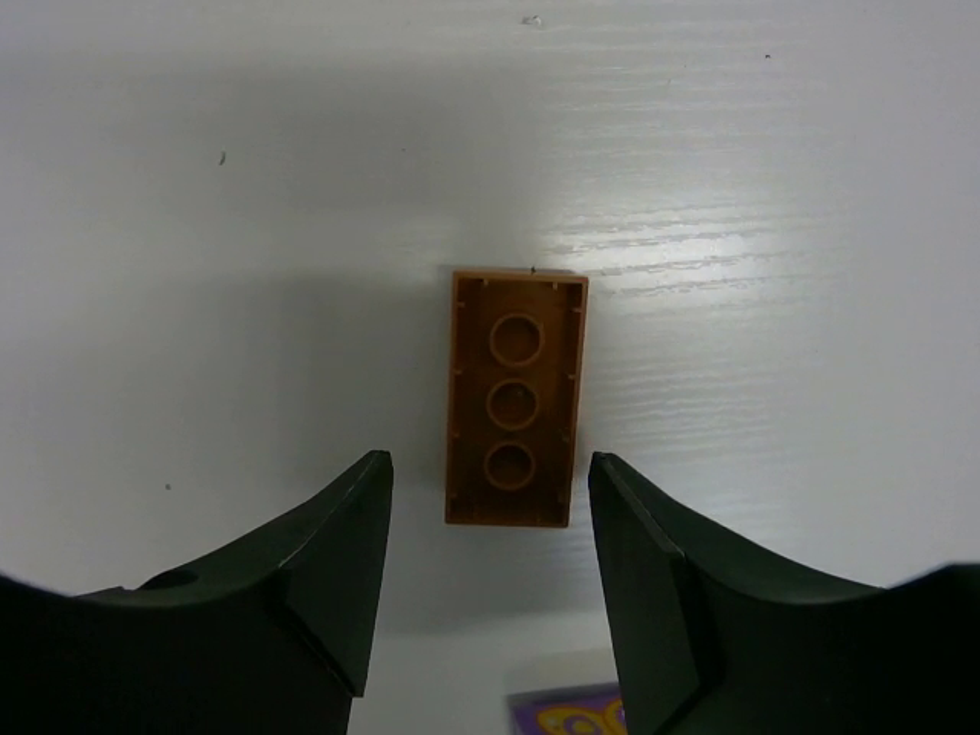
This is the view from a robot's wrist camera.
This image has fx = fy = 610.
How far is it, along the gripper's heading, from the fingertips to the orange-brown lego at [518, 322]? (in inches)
0.9
